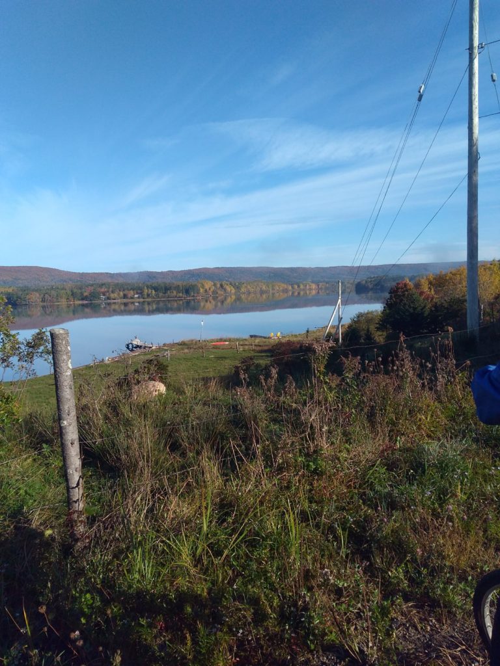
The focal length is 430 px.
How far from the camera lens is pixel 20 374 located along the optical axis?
5.21m

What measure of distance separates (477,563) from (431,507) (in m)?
0.54

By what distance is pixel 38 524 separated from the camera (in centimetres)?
295

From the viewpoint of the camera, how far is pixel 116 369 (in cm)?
679

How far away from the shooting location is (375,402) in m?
4.79

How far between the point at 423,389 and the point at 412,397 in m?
0.68

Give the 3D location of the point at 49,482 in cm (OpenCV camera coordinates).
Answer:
(-175, 130, 372)

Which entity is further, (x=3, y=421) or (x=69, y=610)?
(x=3, y=421)

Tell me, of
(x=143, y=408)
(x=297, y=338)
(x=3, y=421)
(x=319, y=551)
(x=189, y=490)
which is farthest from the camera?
(x=297, y=338)

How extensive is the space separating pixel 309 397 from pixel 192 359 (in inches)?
1098

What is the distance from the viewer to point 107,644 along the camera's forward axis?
6.97 feet

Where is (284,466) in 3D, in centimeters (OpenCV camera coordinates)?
(28, 110, 352)

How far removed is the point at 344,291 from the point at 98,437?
4443cm

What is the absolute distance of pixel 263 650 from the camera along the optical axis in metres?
2.11

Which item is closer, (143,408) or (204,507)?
(204,507)

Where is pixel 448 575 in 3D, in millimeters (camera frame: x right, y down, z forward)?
(1164, 1428, 2506)

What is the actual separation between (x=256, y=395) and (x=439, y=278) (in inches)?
2637

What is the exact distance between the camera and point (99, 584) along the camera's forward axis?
238cm

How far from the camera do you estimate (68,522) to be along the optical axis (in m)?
2.79

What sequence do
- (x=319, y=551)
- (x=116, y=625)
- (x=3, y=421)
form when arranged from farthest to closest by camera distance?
(x=3, y=421) > (x=319, y=551) > (x=116, y=625)

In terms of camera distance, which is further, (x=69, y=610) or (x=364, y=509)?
(x=364, y=509)

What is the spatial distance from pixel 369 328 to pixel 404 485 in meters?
23.1

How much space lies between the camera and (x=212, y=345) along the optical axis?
45.8 m
